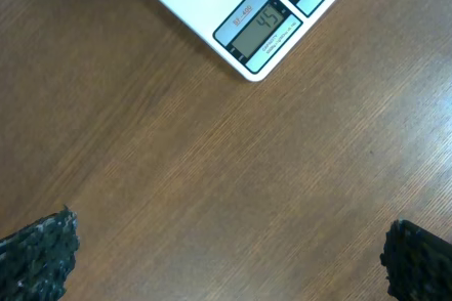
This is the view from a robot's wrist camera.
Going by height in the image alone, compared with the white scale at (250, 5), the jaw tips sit lower.
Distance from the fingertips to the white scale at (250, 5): 10.0 inches.
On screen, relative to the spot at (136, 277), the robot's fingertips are higher.
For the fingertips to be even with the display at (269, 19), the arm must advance 9.8 inches.
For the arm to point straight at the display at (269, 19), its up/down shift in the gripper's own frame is 0.7 inches up.
